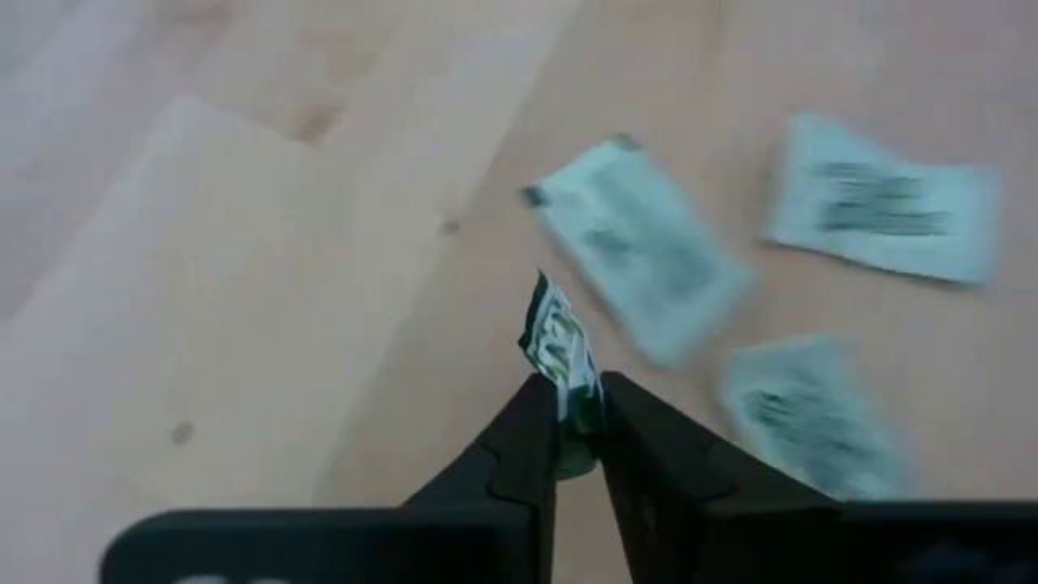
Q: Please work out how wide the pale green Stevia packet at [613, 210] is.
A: 3.6 centimeters
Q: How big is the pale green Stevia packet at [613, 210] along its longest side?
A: 6.0 centimeters
